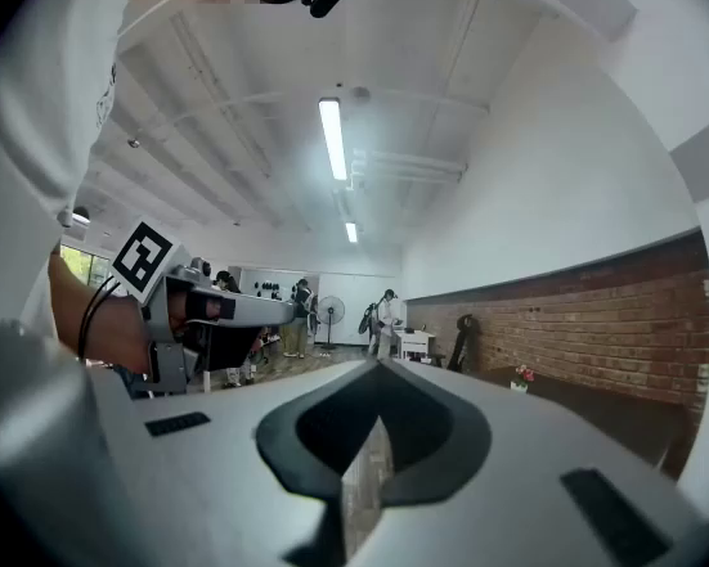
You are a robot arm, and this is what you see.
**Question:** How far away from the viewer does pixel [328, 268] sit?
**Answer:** Its depth is about 210.8 inches.

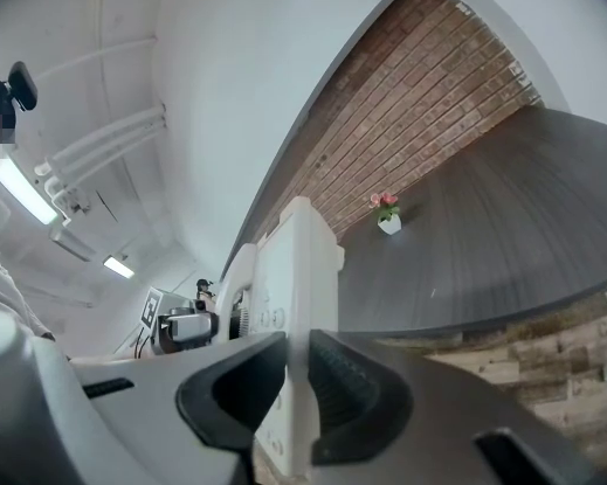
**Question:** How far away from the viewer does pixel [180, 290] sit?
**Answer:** Its depth is about 145.9 inches.

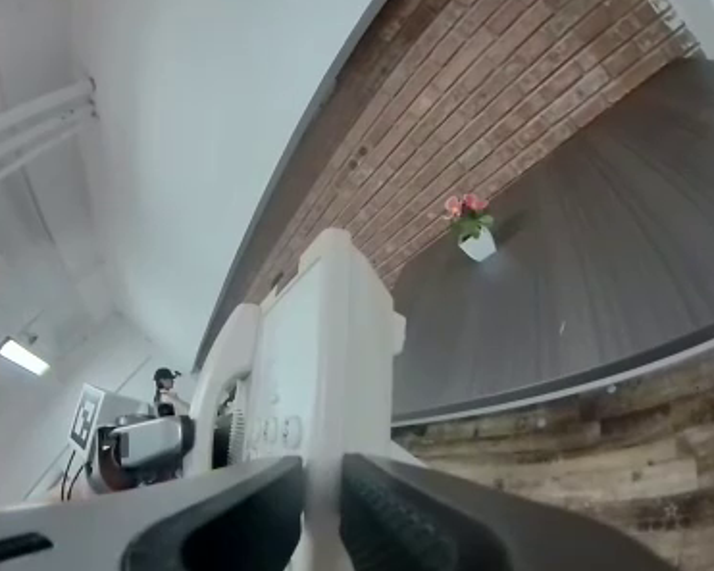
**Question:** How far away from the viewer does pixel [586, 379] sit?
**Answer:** Its depth is about 11.1 inches.

